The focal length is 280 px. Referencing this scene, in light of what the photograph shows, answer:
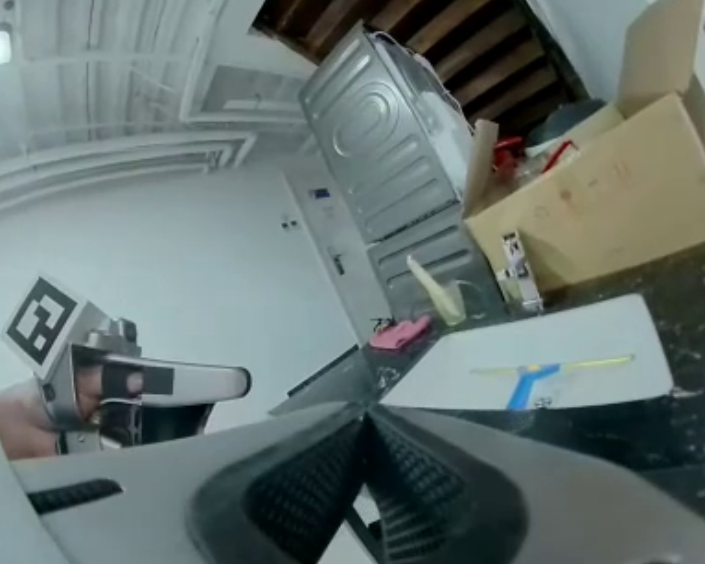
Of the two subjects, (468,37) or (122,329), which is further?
(468,37)

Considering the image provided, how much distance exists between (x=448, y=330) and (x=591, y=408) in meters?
0.441

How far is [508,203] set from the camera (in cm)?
53.9

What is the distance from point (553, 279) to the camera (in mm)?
542

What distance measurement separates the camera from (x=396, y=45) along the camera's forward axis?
957 mm

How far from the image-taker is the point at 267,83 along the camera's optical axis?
2.017 m

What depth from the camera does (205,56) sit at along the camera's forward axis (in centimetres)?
122.3

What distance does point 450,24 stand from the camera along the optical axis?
4.162 ft

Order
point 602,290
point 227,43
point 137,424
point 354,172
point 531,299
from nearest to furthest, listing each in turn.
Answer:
point 137,424, point 602,290, point 531,299, point 354,172, point 227,43

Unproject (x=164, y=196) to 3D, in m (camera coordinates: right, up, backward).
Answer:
(-1.589, 0.706, -2.032)

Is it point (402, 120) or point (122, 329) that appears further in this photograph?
point (402, 120)

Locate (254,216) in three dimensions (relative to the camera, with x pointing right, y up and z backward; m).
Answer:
(-0.930, 0.616, -2.518)

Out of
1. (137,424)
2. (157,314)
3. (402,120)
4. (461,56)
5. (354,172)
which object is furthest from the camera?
(157,314)

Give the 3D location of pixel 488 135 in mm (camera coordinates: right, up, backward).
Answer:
(369, 396, -646)

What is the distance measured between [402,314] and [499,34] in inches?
74.09

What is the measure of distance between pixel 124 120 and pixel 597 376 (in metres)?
2.824

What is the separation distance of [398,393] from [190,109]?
7.025 ft

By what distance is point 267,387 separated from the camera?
2182 millimetres

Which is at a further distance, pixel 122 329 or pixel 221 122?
pixel 221 122

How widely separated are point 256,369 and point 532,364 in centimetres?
216.8

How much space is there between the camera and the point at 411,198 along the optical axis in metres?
0.987

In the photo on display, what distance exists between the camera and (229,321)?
2.138 meters

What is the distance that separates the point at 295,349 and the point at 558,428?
2.372 meters
